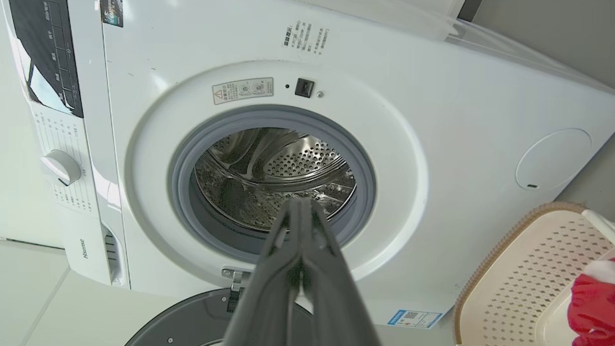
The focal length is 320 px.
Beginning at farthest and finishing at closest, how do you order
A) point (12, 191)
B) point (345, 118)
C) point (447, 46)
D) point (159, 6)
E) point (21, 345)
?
point (12, 191)
point (21, 345)
point (345, 118)
point (447, 46)
point (159, 6)

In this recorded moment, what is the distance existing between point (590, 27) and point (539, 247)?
1.368 feet

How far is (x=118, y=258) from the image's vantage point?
598mm

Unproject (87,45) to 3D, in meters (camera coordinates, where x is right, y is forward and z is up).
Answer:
(-0.262, 0.374, 0.152)

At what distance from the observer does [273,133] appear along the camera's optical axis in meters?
0.896

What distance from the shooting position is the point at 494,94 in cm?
43.1

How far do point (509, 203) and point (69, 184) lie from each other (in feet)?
2.352

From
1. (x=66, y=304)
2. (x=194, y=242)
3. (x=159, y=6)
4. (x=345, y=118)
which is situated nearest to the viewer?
(x=159, y=6)

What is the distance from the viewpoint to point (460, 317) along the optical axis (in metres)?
0.539

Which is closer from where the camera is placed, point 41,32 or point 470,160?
point 41,32

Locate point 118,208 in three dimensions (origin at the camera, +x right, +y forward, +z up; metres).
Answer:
(-0.321, 0.527, -0.061)

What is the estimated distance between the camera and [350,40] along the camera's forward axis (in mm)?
382

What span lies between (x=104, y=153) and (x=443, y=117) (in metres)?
0.489

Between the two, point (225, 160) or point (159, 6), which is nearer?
point (159, 6)

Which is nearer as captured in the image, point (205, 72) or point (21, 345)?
point (205, 72)

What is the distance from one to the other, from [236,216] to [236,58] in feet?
1.399

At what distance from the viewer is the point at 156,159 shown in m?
0.484

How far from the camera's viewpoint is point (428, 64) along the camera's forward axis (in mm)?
402

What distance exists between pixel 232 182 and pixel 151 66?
567 mm

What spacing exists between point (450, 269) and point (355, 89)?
437 mm

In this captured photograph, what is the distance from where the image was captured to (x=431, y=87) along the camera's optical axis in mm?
420

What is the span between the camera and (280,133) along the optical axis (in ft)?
2.963

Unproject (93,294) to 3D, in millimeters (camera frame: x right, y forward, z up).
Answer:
(-737, 1039, -417)
